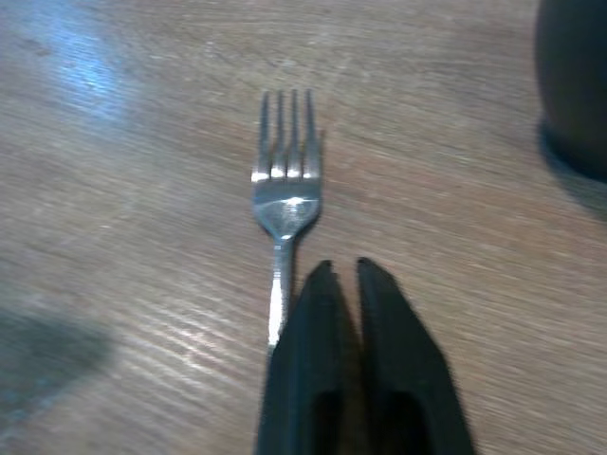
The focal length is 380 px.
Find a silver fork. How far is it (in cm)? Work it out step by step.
Position in the image: (285, 177)
Opposite edges: (258, 221), (314, 219)
Span in the image = √((314 − 258)² + (221 − 219)²) = 56 px
Real span ≈ 1.7 cm
Depth = focal length × real span ÷ span in the image = 380 × 1.7 ÷ 56 = 11.5 cm
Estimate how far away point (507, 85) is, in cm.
14.3
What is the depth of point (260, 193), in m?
0.121
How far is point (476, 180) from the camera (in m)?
0.120
